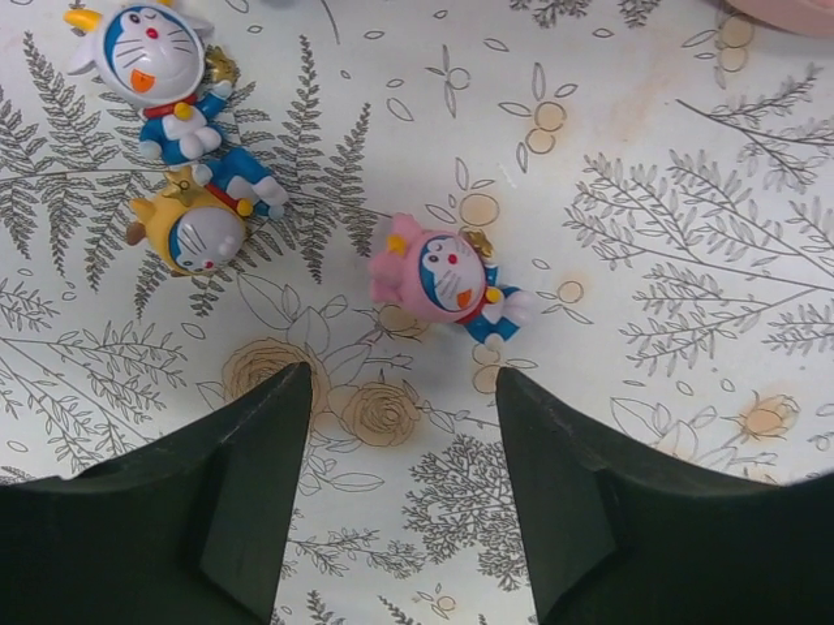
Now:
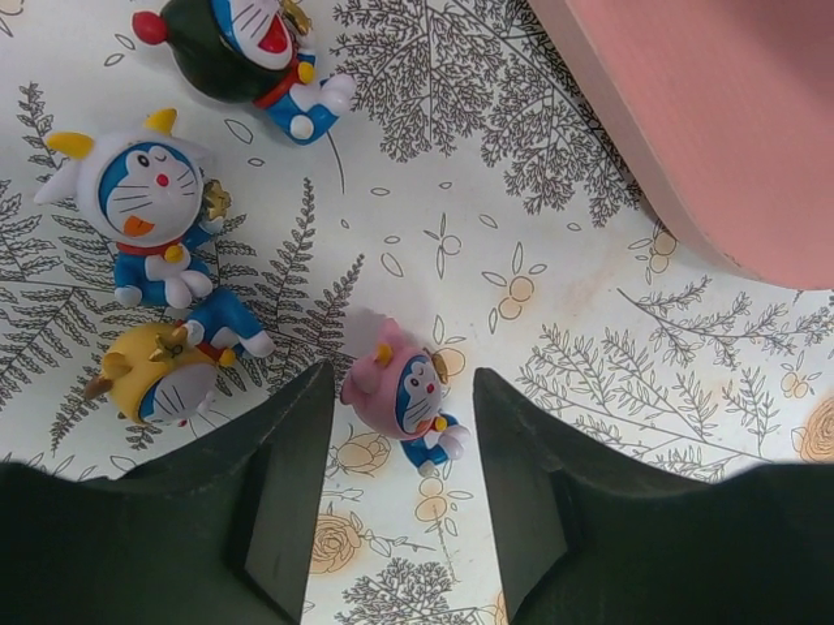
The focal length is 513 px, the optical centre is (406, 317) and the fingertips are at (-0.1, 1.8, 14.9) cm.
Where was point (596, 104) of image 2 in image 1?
out of view
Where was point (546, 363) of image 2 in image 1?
[599, 202]
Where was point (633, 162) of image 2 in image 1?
out of view
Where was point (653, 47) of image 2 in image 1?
out of view
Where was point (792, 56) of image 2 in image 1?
out of view
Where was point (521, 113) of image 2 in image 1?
out of view
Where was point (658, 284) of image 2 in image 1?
[737, 86]
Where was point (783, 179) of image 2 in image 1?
out of view
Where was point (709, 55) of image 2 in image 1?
out of view
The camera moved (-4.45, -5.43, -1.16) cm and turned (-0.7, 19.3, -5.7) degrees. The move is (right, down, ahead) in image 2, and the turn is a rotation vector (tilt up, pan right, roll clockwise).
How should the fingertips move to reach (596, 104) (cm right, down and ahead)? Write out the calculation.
Same point in image 1: out of view, so can't triangulate
Depth by eye ~ 15.1 cm
Right of the camera = (x - centre x) * depth / focal length = (596 - 406) * 15.1 / 513 = 5.6 cm
Down from the camera = (y - centre y) * depth / focal length = (104 - 317) * 15.1 / 513 = -6.3 cm
Offset = (right, down, depth) - fingertips = (5.6, -6.3, 15.1) - (-0.1, 1.8, 14.9) = (5.7, -8.1, 0.2) cm
Would closing now pinch that exact spot? no
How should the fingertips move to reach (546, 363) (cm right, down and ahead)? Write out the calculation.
Same point in image 1: (599, 202)
Lens distortion: small
Corrected for the turn = (599, 202) rotated by (0.7, -19.3, 5.7) degrees = (428, 213)
Shift in y = 213 - 363 = -150 px
Pixels from centre = 213 - 317 = -104 px
Depth = (focal length * move down - pixels from centre * move ahead) / shift = (513 * (-5.43) - (-104) * (-1.16)) / (-150) = (-2785.59 - 120.64) / (-150) = -2906.23 / (-150) = 19.4 cm
Right of the camera = (x - centre x) * depth / focal length = (546 - 406) * 19.4 / 513 = 5.3 cm
Down from the camera = (y - centre y) * depth / focal length = (363 - 317) * 19.4 / 513 = 1.7 cm
Offset = (right, down, depth) - fingertips = (5.3, 1.7, 19.4) - (-0.1, 1.8, 14.9) = (5.4, -0.1, 4.5) cm
Would closing now pinch that exact spot? no
